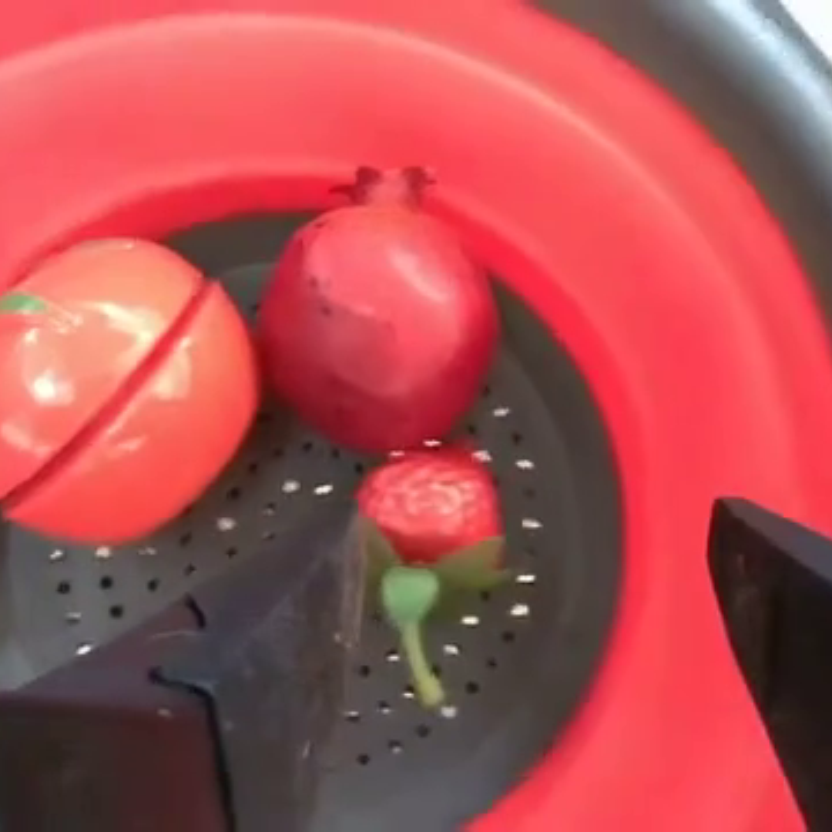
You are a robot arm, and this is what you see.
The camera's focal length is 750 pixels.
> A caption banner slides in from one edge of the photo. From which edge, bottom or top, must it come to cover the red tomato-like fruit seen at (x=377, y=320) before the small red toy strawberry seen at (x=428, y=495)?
top
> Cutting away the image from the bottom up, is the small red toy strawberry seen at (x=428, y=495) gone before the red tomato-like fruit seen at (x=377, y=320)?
yes
